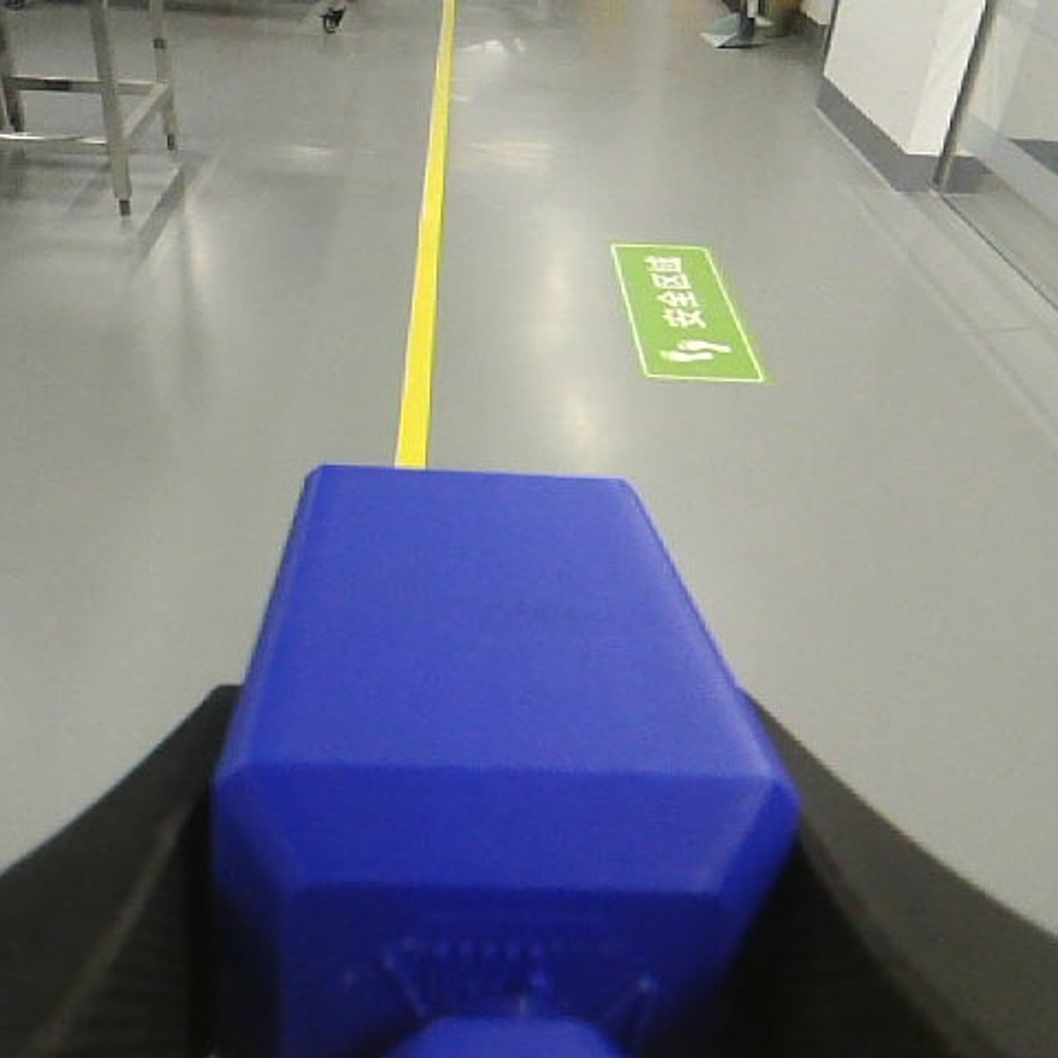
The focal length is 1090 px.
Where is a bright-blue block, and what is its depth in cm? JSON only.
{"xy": [486, 598], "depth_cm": 11.4}
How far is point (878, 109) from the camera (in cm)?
365.0
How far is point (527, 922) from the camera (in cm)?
8.3
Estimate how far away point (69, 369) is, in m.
2.230
